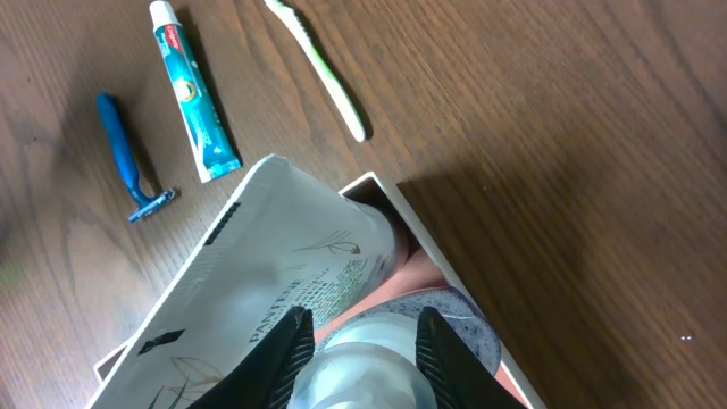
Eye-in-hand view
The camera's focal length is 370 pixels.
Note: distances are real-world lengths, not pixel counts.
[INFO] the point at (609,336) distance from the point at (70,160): 43.9 centimeters
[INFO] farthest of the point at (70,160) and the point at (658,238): the point at (70,160)
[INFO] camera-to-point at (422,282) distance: 25.3 centimeters
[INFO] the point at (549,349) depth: 23.5 centimeters
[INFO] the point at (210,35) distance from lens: 29.4 centimeters
